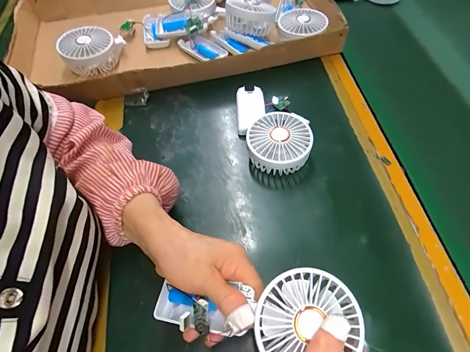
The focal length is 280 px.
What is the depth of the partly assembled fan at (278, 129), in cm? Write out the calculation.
Endpoints: (260, 89), (261, 171)
Physical span ≈ 11.9 cm
Span in pixels = √((261 - 260)² + (171 - 89)²) = 82 px
Distance = focal length · physical span / span in pixels = 280 · 11.9 / 82 = 40.6 cm
